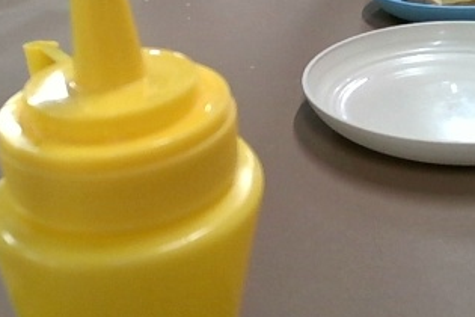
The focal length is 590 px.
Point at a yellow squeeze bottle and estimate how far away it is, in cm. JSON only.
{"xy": [121, 207], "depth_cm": 8.1}
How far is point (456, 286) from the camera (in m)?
0.25
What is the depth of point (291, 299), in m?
0.25
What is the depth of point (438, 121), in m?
0.37
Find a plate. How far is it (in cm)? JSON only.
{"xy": [463, 92], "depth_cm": 40.1}
